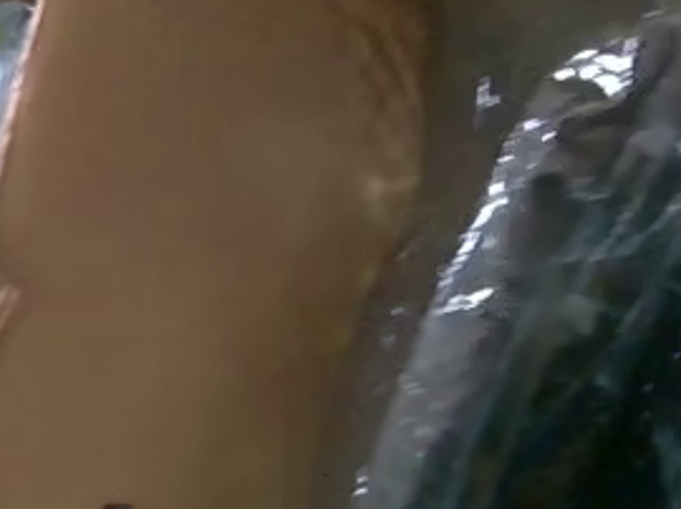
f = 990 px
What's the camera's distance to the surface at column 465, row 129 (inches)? 9.8 in
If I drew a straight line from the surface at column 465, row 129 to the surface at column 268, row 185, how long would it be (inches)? 2.0 in
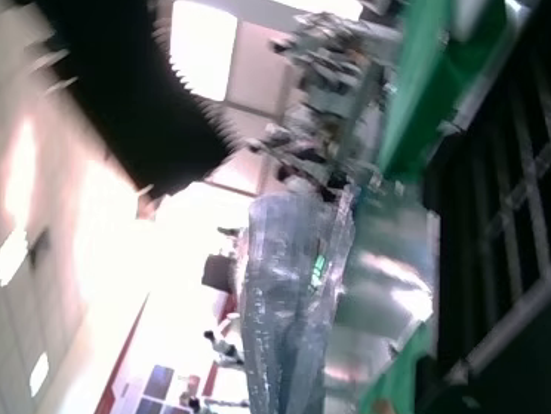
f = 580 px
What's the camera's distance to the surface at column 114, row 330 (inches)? 332.7 in
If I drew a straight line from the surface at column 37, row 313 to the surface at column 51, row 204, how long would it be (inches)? 57.0 in
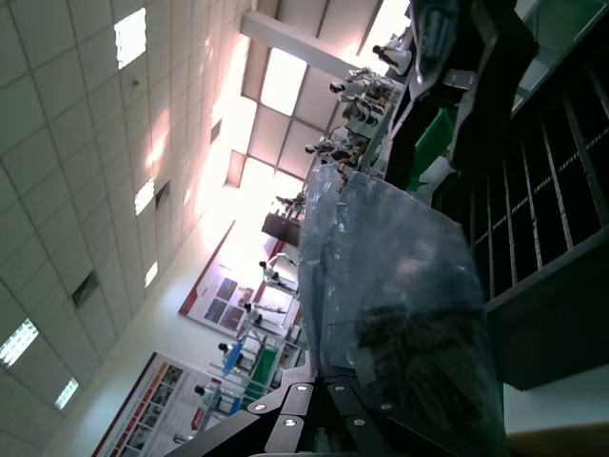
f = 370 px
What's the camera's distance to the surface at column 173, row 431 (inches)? 259.5 in
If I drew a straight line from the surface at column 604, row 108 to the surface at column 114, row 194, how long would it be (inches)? 225.3 in
